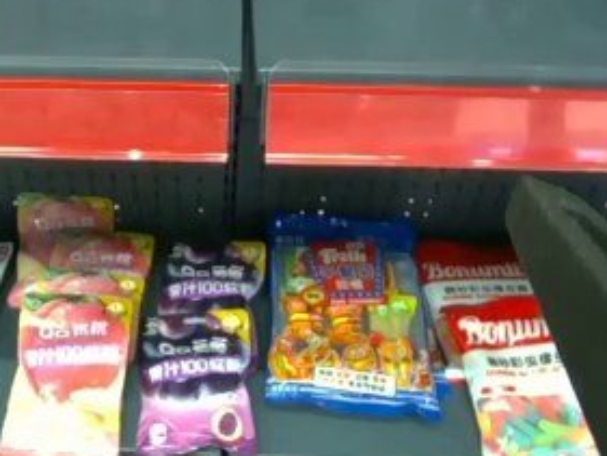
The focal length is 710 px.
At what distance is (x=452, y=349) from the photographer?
28.25 inches

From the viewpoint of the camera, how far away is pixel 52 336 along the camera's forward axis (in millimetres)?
654

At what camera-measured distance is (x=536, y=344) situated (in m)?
0.715

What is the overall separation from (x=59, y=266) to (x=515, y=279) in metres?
0.476

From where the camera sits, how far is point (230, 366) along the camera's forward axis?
26.66 inches

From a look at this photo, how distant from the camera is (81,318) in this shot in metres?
0.665

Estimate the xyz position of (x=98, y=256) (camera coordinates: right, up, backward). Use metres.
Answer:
(-0.218, -0.031, -0.745)

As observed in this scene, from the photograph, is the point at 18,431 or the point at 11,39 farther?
the point at 18,431

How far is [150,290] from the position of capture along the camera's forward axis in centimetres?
73.8

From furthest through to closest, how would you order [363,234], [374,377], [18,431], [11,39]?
[363,234] > [374,377] > [18,431] > [11,39]

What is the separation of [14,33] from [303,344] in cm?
41.7

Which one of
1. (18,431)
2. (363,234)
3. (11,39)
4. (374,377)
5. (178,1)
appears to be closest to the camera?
(11,39)

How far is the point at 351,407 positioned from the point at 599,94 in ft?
1.274

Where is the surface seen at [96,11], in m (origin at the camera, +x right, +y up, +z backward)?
(-0.114, 0.120, -0.386)

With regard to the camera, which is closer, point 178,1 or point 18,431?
point 178,1

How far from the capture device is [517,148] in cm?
37.3

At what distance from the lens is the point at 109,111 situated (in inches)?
13.58

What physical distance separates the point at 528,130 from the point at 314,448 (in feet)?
1.259

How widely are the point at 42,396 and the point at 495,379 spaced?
419mm

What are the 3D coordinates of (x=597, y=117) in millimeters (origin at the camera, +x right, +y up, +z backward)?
(140, 53, -372)

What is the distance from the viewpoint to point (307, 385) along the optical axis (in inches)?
25.97

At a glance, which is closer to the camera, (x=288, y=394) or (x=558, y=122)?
(x=558, y=122)

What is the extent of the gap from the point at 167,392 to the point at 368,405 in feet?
0.600
